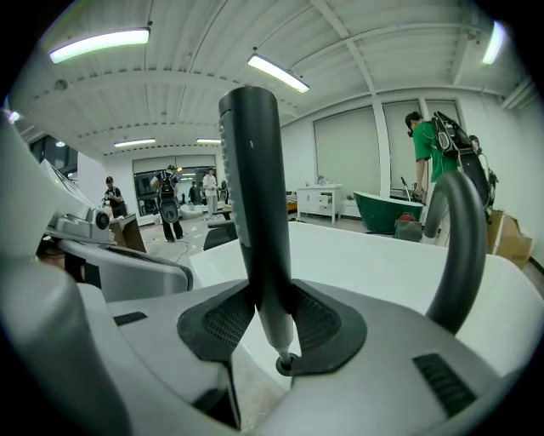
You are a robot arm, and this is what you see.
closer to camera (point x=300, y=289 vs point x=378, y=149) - point x=300, y=289
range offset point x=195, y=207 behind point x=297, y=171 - 1.25 meters
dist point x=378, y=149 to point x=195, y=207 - 6.29 meters
